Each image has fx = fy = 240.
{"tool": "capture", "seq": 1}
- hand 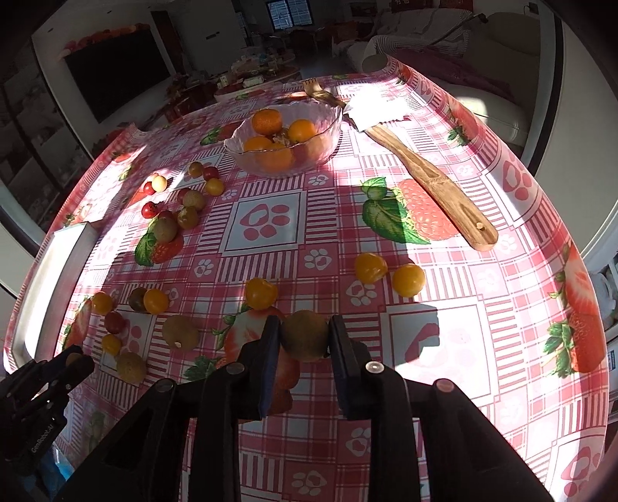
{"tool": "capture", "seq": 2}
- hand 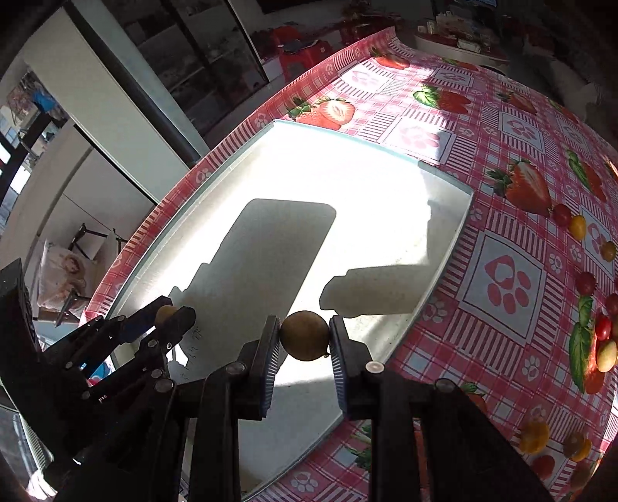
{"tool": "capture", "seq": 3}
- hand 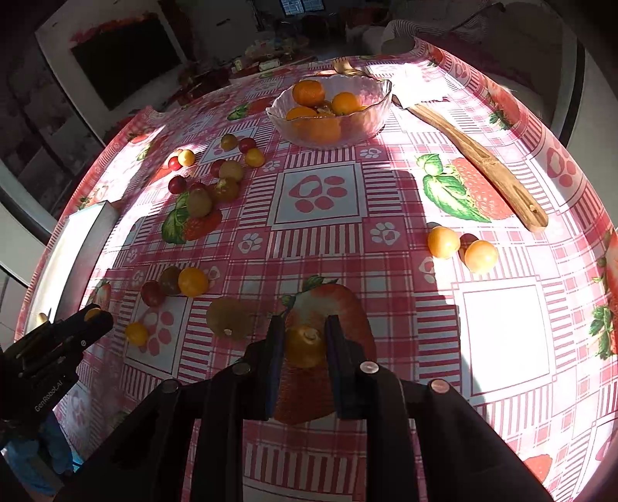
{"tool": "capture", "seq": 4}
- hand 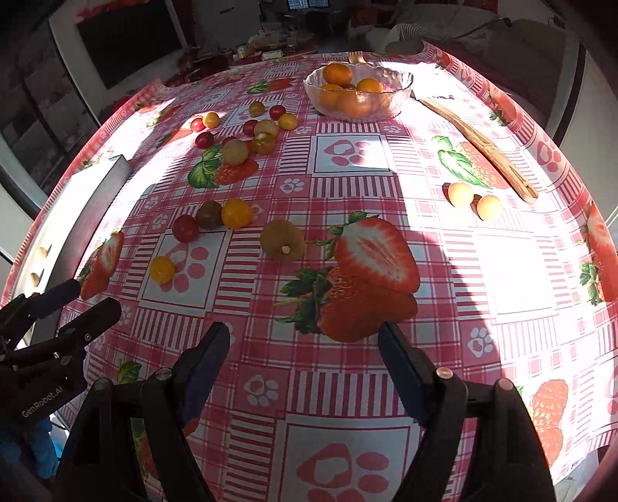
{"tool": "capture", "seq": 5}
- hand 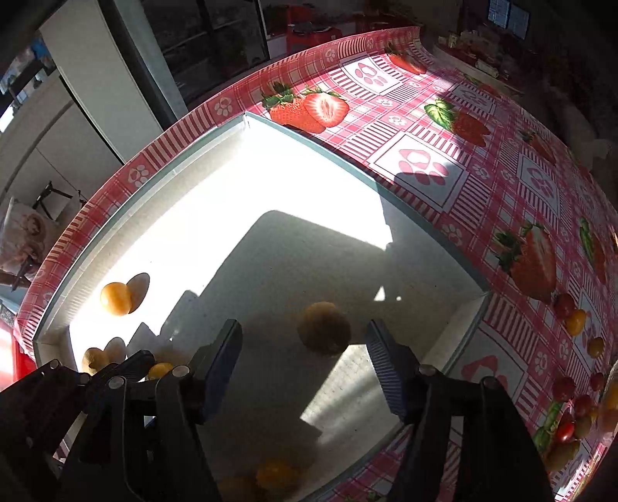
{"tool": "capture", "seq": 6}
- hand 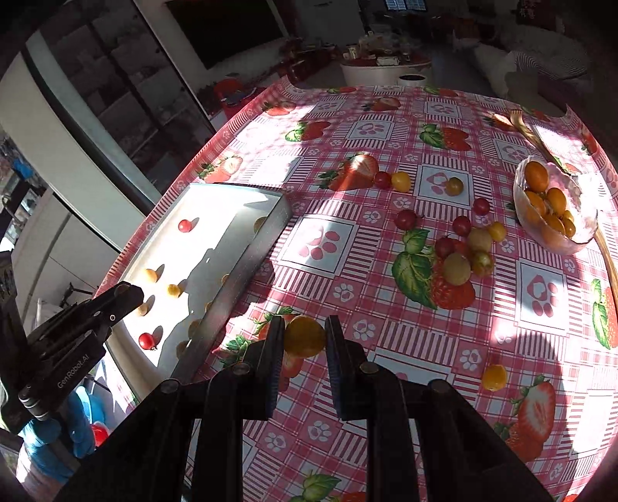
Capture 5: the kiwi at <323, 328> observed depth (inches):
5
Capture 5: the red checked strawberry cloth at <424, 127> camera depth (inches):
7
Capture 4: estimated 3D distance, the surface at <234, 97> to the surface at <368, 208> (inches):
14
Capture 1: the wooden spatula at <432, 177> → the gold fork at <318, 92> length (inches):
13
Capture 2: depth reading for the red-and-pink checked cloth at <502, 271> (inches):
5
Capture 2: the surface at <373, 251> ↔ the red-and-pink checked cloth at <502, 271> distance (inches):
4
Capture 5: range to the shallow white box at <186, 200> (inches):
6
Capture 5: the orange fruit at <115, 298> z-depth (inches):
5
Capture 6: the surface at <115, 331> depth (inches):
11
